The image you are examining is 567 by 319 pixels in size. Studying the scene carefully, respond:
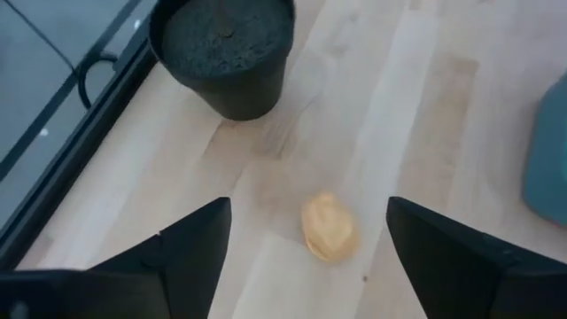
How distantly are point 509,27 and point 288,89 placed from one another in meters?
0.258

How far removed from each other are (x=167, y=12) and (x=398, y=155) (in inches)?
9.57

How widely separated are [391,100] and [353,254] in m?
0.160

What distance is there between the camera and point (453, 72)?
0.302 meters

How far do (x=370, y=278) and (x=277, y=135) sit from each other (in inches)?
6.18

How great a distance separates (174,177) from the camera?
11.16 inches

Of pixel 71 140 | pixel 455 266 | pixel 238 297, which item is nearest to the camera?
pixel 455 266

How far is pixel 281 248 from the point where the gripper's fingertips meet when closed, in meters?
0.153

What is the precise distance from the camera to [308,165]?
278 millimetres

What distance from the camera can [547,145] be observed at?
0.760 ft

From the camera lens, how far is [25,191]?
27.4 cm

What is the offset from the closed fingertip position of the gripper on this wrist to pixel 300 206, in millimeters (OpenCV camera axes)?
(4, 21, 154)

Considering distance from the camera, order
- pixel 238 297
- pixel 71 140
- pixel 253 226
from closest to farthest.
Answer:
pixel 238 297 → pixel 253 226 → pixel 71 140

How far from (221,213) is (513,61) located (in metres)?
0.357

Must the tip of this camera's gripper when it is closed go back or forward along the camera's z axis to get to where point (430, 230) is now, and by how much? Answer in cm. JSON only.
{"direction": "back", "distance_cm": 2.9}

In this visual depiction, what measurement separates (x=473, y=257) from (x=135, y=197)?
0.287 metres

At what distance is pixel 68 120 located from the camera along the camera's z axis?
0.302 metres

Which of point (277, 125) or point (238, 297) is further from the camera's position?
point (277, 125)

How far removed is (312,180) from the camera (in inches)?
10.70

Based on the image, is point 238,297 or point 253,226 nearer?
point 238,297

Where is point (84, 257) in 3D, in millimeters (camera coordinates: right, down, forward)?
(-185, 87, 261)

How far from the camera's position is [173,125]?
306mm

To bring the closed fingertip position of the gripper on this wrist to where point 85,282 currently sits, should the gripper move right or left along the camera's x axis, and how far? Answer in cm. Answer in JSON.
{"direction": "left", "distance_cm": 3.8}

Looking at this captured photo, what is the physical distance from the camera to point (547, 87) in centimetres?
28.7

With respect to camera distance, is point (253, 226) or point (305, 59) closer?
point (253, 226)

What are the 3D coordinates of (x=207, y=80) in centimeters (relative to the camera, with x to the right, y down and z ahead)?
(-5.6, -5.9, 20.5)

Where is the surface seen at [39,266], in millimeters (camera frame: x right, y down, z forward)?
(-227, 95, 261)
